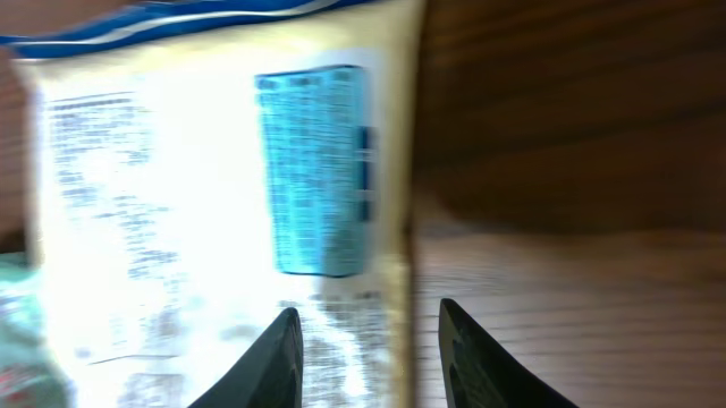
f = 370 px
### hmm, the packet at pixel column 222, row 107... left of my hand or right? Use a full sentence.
Relative to my fingers, the packet at pixel column 222, row 107 is on my left.

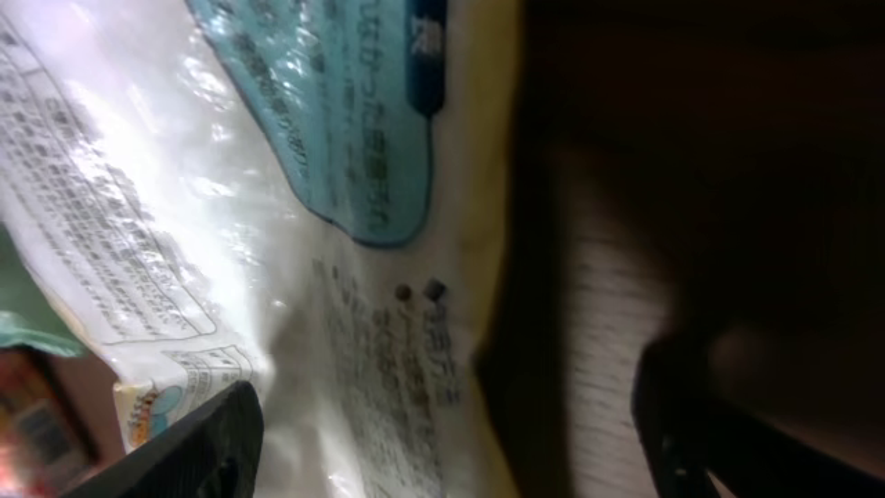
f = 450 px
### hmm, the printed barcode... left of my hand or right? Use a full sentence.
Relative to my fingers, the printed barcode is on my left.

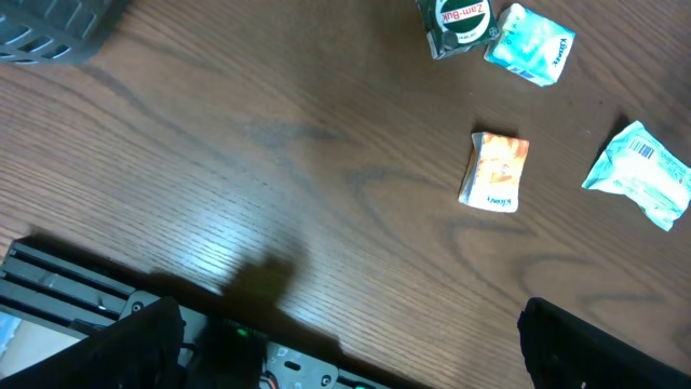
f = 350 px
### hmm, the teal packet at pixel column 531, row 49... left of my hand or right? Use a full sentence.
Relative to my fingers, the teal packet at pixel column 531, row 49 is on my right.

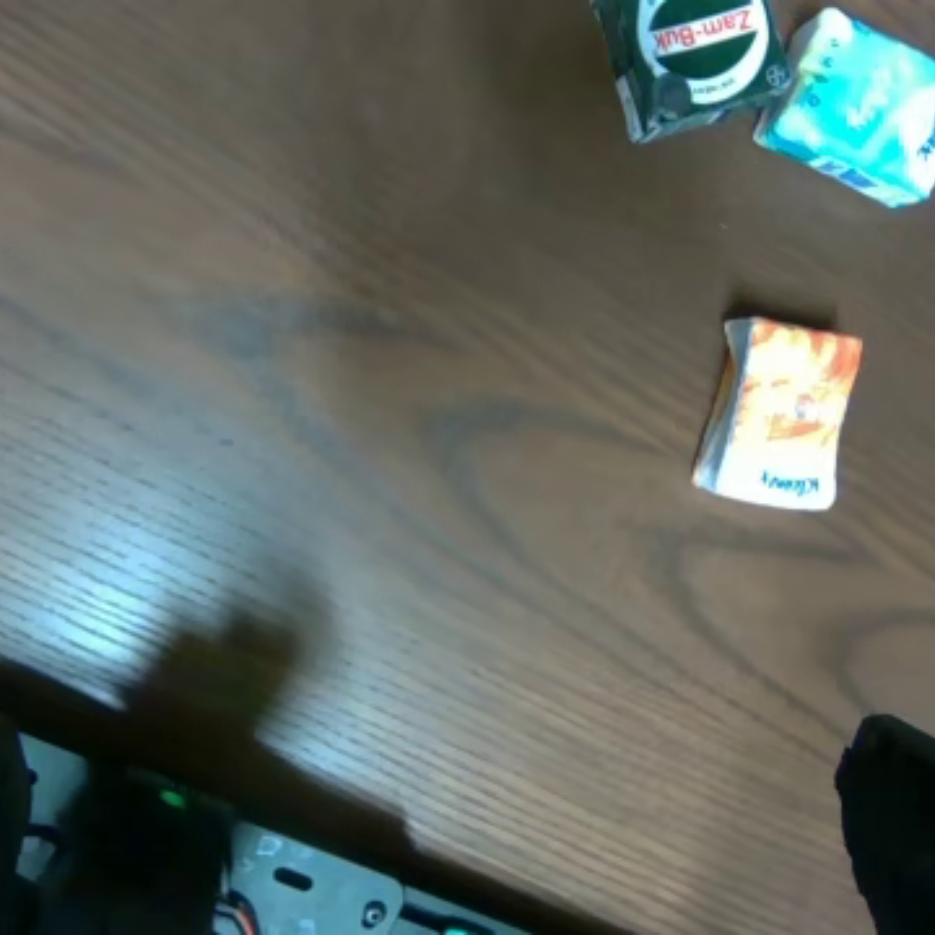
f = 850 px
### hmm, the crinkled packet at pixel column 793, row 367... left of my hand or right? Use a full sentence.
Relative to my fingers, the crinkled packet at pixel column 793, row 367 is on my right.

